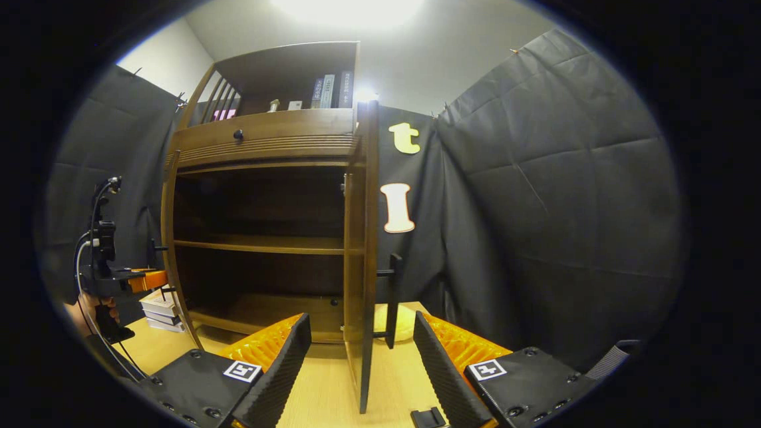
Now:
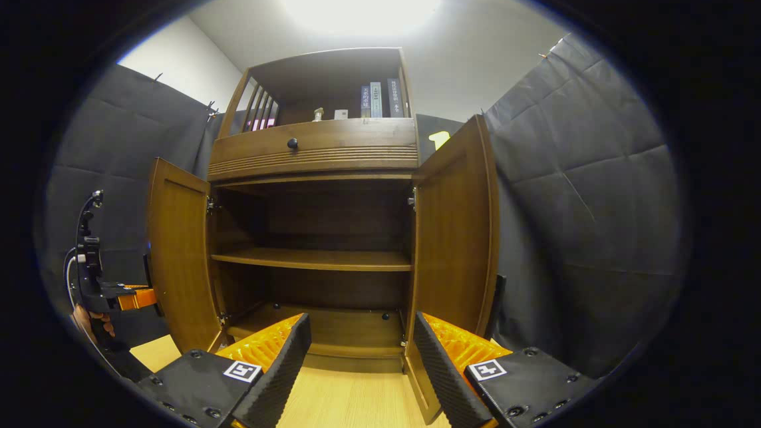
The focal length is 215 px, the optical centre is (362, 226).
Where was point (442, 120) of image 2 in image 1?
[407, 113]
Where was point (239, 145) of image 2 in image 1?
[198, 135]
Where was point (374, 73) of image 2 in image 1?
[331, 66]
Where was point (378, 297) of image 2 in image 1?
[328, 284]
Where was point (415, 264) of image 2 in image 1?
[345, 248]
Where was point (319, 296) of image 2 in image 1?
[271, 282]
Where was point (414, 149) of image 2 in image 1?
[350, 137]
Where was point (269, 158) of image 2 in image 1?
[224, 146]
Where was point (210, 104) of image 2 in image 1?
[180, 96]
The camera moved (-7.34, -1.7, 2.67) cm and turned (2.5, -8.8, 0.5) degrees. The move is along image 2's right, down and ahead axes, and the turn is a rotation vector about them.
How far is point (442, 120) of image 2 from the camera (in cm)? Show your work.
Match in image 1: (407, 113)
Lens distortion: too large to triangulate
Estimated depth ≈ 136.5 cm
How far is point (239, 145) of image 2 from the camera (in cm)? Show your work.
Match in image 1: (198, 135)
Lens distortion: too large to triangulate
Estimated depth ≈ 47.5 cm
